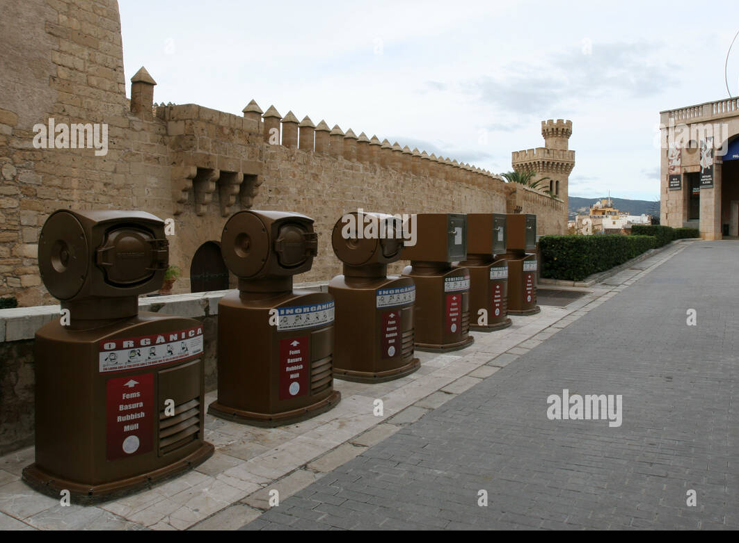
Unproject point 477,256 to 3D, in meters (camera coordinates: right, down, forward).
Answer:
(1.98, -0.27, 10.39)

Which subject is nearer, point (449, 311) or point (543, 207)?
point (449, 311)

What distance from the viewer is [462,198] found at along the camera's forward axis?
26644 mm

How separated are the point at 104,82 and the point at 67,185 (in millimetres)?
2265

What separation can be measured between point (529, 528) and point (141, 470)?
2.62m

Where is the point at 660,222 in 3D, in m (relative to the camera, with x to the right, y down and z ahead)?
(23.83, -3.99, 45.99)

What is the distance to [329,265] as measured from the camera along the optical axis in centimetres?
1740

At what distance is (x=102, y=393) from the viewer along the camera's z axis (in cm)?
377

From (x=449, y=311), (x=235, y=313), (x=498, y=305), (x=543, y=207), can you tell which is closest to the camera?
(x=235, y=313)

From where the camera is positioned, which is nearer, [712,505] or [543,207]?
[712,505]

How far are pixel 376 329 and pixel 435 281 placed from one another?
184 centimetres

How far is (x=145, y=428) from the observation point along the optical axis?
4.00 metres

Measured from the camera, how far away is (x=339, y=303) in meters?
7.01

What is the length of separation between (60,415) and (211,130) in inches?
387

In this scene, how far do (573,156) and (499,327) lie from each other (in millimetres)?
46824

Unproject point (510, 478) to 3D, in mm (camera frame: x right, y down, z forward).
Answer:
(1043, 1531, 4214)

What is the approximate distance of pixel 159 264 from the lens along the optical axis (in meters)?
4.13

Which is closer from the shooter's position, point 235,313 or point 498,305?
point 235,313

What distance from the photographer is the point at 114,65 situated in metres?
11.4

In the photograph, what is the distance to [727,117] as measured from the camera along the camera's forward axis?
3963 centimetres

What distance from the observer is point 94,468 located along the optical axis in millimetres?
3796

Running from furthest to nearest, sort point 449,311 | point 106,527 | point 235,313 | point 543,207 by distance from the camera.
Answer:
1. point 543,207
2. point 449,311
3. point 235,313
4. point 106,527

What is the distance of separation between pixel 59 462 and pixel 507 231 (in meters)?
9.78
